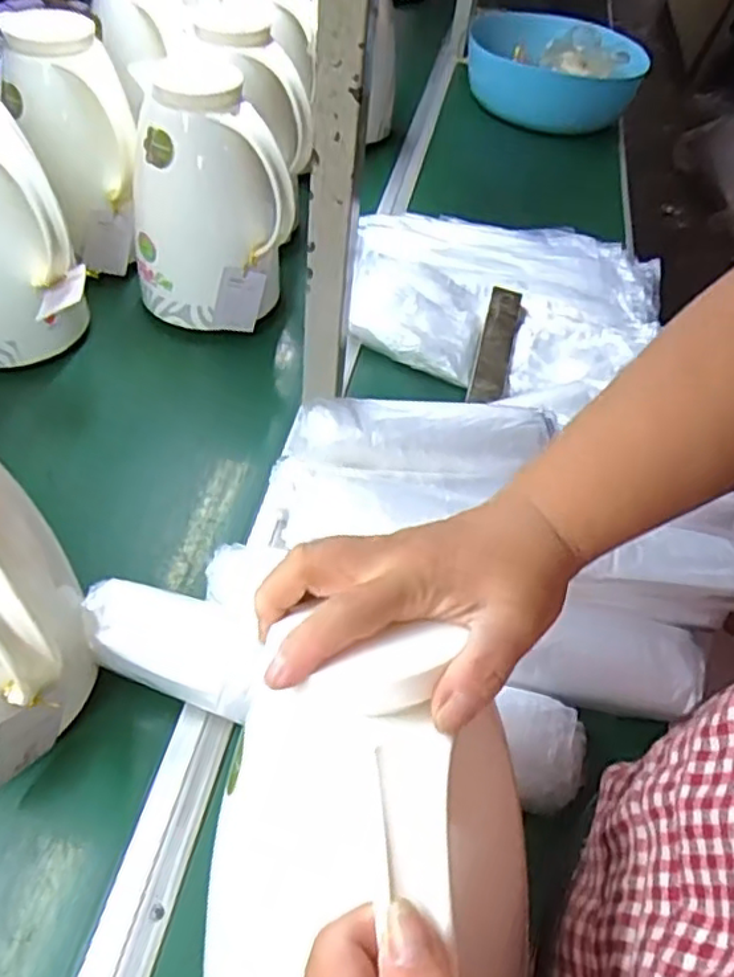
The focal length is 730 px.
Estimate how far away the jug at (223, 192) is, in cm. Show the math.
Opposite edges: (213, 57), (215, 332)
Physical size ≈ 29.8 cm
Apparent size = √((215 − 213)² + (332 − 57)²) = 275 px
Depth = focal length × physical size ÷ apparent size = 730 × 29.8 ÷ 275 = 79.1 cm
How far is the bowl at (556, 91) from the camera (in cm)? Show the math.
Opposite edges: (467, 41), (650, 69)
Physical size ≈ 34.8 cm
Apparent size = √((650 − 467)² + (69 − 41)²) = 185 px
Depth = focal length × physical size ÷ apparent size = 730 × 34.8 ÷ 185 = 137.3 cm
